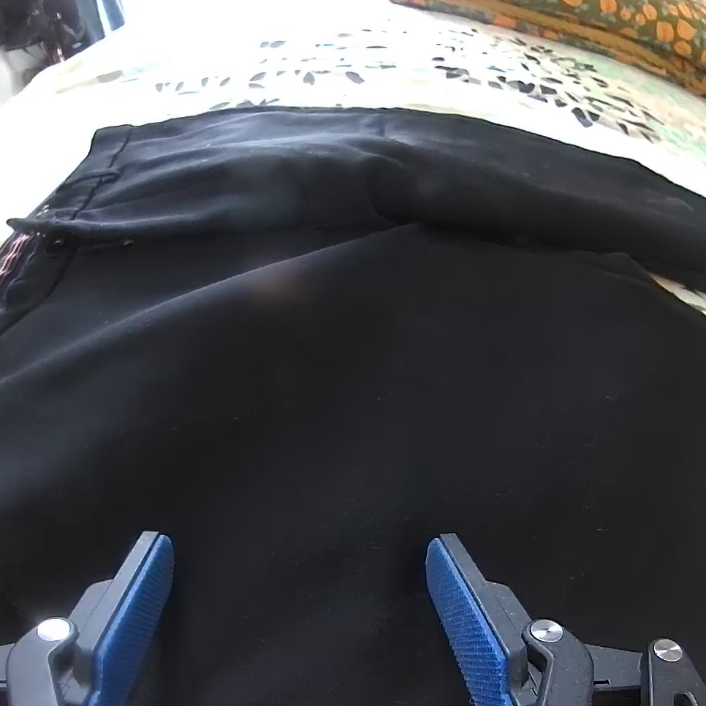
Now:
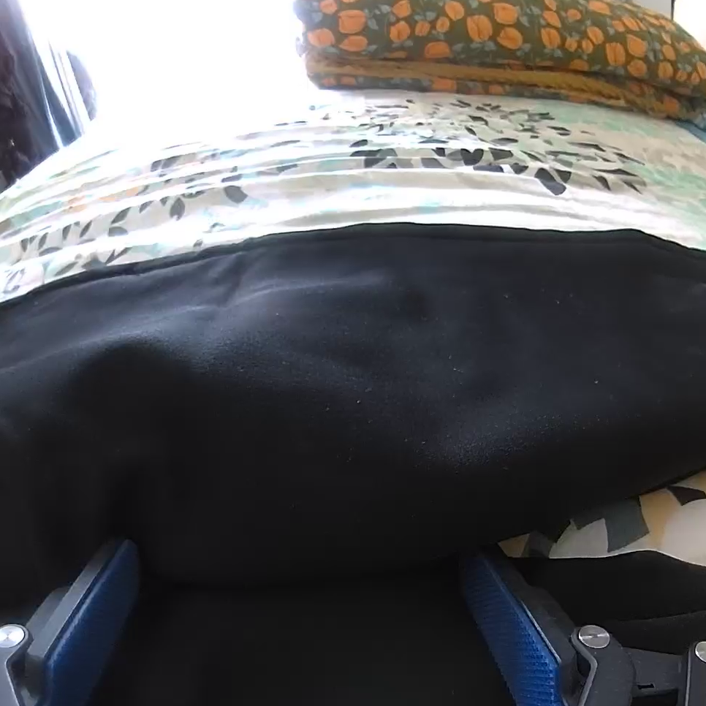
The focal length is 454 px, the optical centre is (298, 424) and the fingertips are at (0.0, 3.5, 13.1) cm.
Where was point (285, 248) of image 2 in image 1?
[411, 118]
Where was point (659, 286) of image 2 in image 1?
[644, 192]
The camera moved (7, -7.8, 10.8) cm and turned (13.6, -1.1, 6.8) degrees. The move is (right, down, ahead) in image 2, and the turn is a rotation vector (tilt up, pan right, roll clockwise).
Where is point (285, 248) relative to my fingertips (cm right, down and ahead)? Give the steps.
Same point in image 1: (411, 118)
Lens distortion: too large to triangulate
Depth by eye ≈ 20.5 cm
Right of the camera ≈ -0.6 cm
Down from the camera ≈ -8.4 cm
Offset = (right, down, depth) − fingertips = (-0.6, -8.4, 20.5) − (0.0, 3.5, 13.1) = (-0.6, -11.9, 7.4) cm
Between the fingers? no
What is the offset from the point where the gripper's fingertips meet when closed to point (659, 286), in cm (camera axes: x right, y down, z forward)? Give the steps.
Same point in image 1: (644, 192)
Lens distortion: too large to triangulate
Depth by eye ≈ 15.2 cm
Right of the camera ≈ 16.6 cm
Down from the camera ≈ -6.4 cm
Offset = (right, down, depth) − fingertips = (16.6, -6.4, 15.2) − (0.0, 3.5, 13.1) = (16.6, -9.9, 2.1) cm
Between the fingers? no
